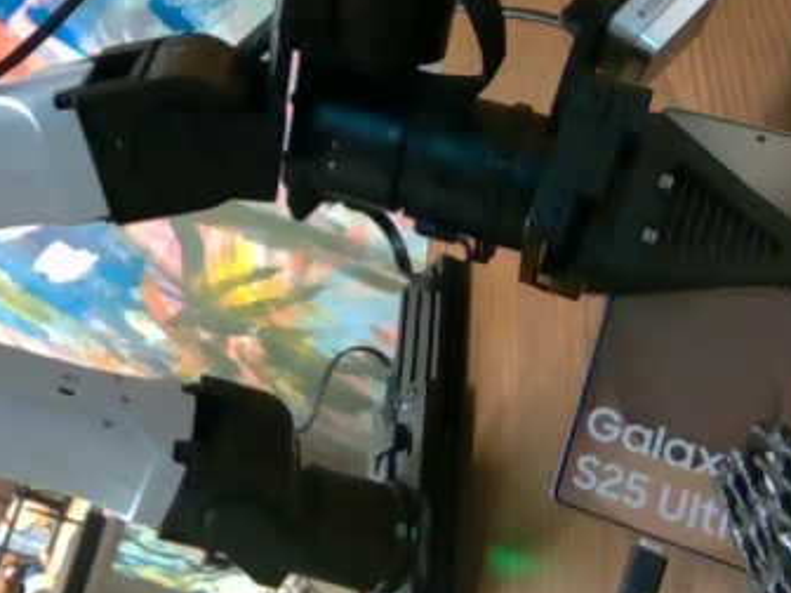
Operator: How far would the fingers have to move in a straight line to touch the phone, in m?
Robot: 0.224 m
